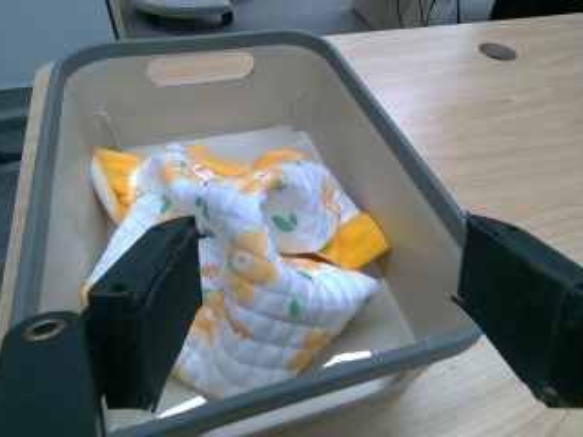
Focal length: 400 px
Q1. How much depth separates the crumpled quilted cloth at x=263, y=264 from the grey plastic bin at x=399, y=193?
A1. 6.3 cm.

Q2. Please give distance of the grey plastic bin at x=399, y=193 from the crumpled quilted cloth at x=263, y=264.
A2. 10.4 cm.

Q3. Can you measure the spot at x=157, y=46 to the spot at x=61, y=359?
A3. 28.0 cm.

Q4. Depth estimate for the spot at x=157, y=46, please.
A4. 28.6 cm.

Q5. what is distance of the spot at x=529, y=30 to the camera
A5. 56.6 cm.

